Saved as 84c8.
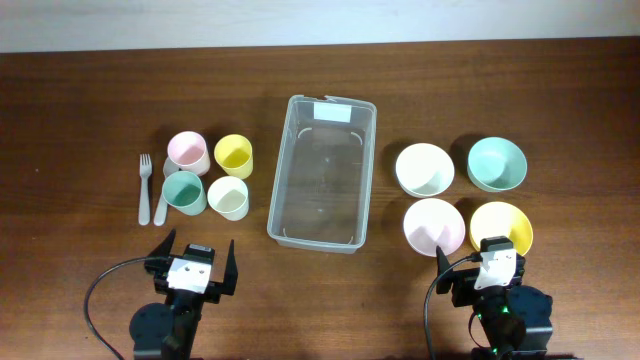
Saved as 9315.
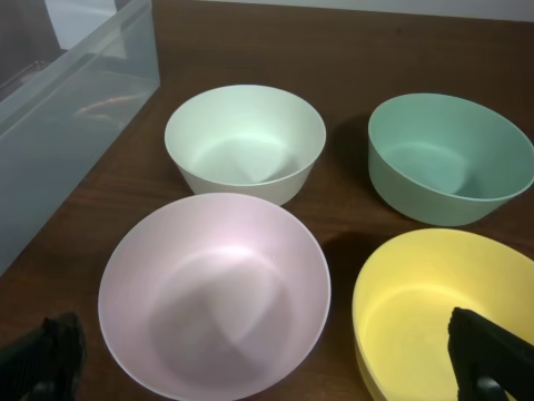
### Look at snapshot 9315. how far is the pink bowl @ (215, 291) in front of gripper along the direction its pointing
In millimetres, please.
Approximately 118 millimetres

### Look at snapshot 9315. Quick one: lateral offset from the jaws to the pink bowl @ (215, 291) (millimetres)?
29 millimetres left

